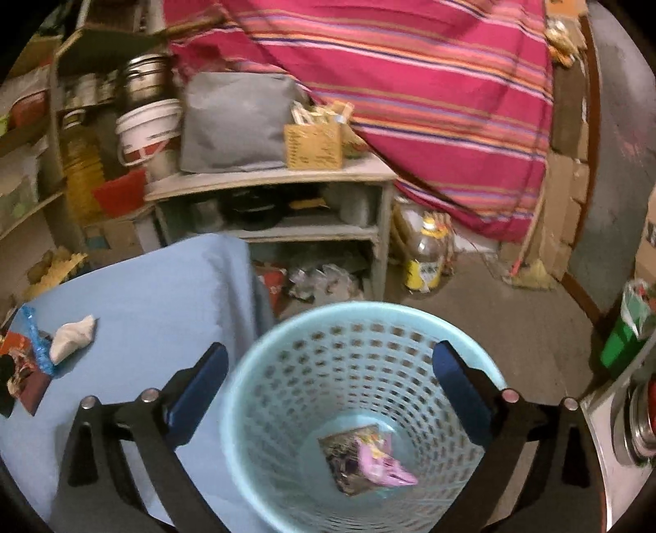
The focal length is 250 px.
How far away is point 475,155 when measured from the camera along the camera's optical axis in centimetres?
89.0

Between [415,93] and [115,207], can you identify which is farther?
[415,93]

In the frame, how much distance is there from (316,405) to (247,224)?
0.639m

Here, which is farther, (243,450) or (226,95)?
(226,95)

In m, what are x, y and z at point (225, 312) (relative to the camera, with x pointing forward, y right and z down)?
(0.305, -0.135, 0.056)

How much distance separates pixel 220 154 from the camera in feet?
2.310

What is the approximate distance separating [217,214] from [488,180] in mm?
1169

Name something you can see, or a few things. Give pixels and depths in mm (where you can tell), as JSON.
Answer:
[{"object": "pink wrapper", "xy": [386, 461]}, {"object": "pale blue basket", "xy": [287, 340], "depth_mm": 249}]

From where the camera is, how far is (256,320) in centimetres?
36.7

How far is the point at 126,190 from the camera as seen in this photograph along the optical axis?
1.994ft

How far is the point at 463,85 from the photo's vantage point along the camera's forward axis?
72.2 cm

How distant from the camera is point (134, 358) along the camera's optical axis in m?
0.228

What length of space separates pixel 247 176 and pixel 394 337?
59.0 cm

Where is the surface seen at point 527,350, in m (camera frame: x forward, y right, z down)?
(0.734, 0.788, 0.324)

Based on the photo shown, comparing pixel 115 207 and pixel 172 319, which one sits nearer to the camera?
pixel 172 319

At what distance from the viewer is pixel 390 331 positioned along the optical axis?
28.0cm

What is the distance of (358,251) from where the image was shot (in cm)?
104.9

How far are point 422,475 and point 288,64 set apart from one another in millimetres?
1199
